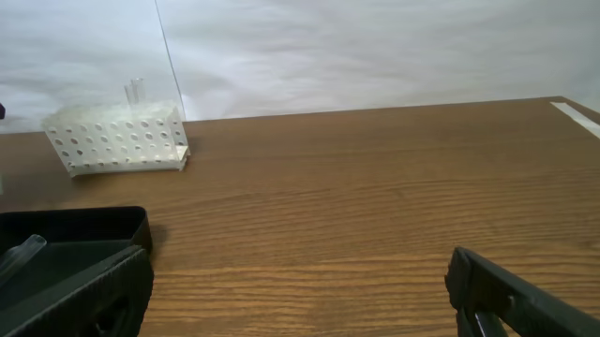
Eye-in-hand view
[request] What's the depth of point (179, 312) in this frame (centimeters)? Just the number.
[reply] 27.5
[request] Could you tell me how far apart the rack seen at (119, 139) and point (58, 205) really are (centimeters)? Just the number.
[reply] 11.9
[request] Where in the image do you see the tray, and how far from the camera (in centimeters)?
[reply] (69, 245), 34.7 cm
